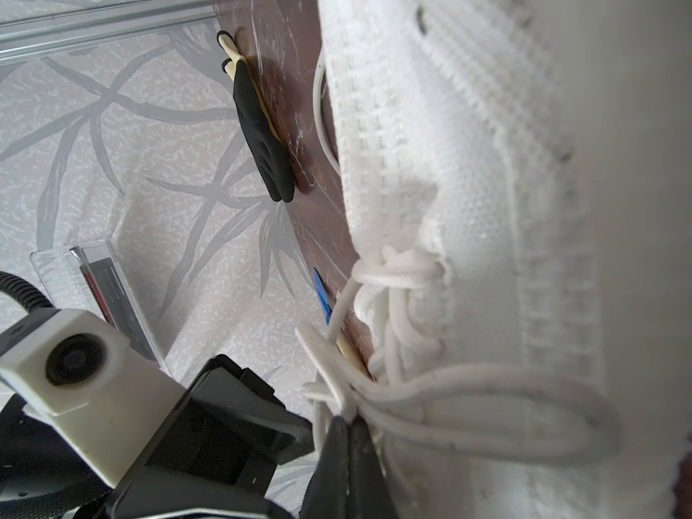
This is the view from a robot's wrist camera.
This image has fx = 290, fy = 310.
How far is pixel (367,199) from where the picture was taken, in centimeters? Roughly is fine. 10 cm.
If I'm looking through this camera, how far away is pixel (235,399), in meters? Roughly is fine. 0.15 m.
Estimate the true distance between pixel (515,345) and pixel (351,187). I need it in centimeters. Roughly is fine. 6 cm.
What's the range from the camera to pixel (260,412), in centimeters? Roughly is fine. 14 cm.
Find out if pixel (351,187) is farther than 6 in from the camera Nope.
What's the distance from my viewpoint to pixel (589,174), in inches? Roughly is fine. 2 in.
